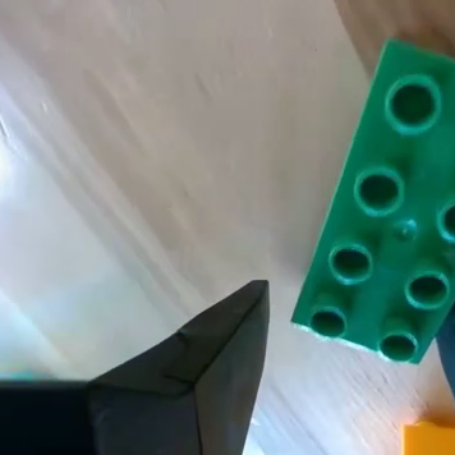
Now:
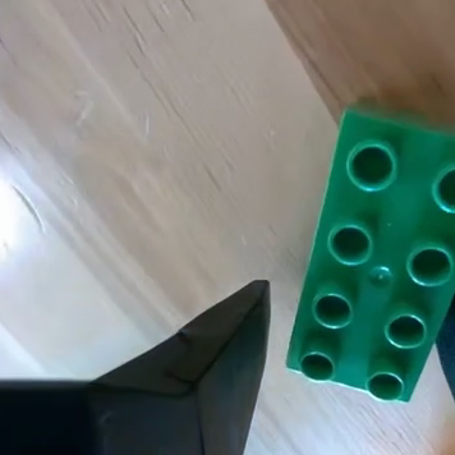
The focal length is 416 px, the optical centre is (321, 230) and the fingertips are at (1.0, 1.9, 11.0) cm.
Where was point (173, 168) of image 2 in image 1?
[157, 70]
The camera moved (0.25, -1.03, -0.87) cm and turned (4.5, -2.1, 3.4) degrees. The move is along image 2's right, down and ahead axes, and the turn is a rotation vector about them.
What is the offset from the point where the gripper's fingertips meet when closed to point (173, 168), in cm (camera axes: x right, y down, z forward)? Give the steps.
Same point in image 1: (157, 70)
Lens distortion: small
With the camera's turn undone = (157, 70) rotated by (-4.5, 2.1, -3.4) degrees = (170, 117)
Parallax in y = 117 - 168 = -51 px
Pixels from centre = 117 - 230 = -113 px
Depth = (focal length * move down - pixels from centre * move ahead) / parallax = (416 * (-1.03) - (-113) * (-0.87)) / (-51) = (-428.48 - 98.31) / (-51) = -526.79 / (-51) = 10.3 cm
Right of the camera = (x - centre x) * depth / focal length = (173 - 321) * 10.3 / 416 = -3.7 cm
Down from the camera = (y - centre y) * depth / focal length = (168 - 230) * 10.3 / 416 = -1.5 cm
Offset = (right, down, depth) - fingertips = (-3.7, -1.5, 10.3) - (1.0, 1.9, 11.0) = (-4.7, -3.4, -0.7) cm
If I closed now, would that point be between the fingertips? no
